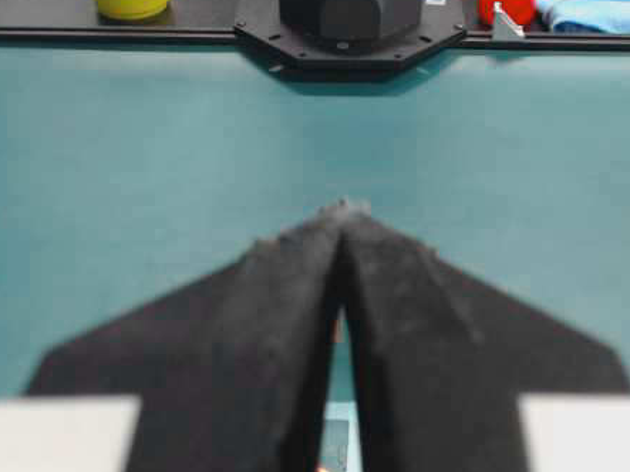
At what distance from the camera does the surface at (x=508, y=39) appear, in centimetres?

87

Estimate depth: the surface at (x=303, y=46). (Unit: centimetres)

81

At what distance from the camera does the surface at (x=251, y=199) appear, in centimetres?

64

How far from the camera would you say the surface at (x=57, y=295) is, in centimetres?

55

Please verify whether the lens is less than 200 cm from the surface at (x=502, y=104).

Yes.

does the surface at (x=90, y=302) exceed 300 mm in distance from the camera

Yes.

